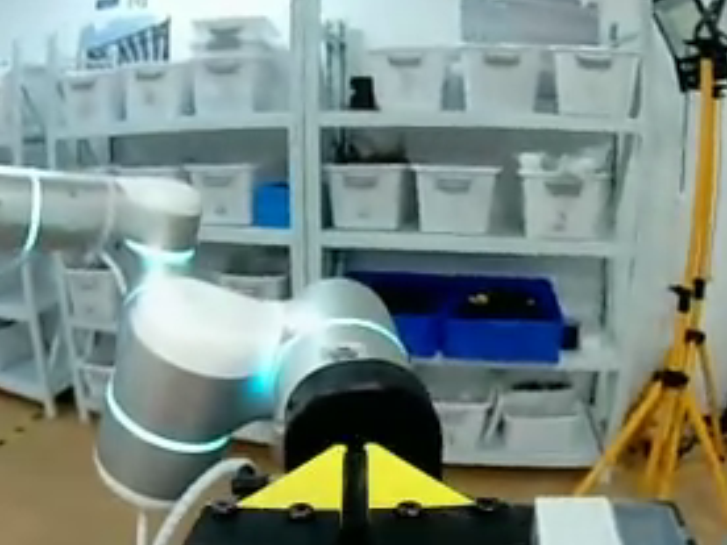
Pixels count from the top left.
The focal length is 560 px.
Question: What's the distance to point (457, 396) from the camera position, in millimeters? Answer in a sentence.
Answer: The camera sees point (457, 396) at a depth of 2121 mm.

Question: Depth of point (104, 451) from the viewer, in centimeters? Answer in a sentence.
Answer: Point (104, 451) lies at roughly 36.9 cm from the camera.

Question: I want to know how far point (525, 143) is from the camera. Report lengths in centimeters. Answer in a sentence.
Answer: The estimated depth of point (525, 143) from the camera is 209.5 cm.

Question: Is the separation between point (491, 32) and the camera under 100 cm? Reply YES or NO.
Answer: NO.

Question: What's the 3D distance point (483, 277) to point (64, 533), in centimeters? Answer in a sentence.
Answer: The direct distance between point (483, 277) and point (64, 533) works out to 197.4 cm.

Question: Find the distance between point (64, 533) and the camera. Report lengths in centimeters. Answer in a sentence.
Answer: Point (64, 533) appears at a camera distance of 162.2 cm.

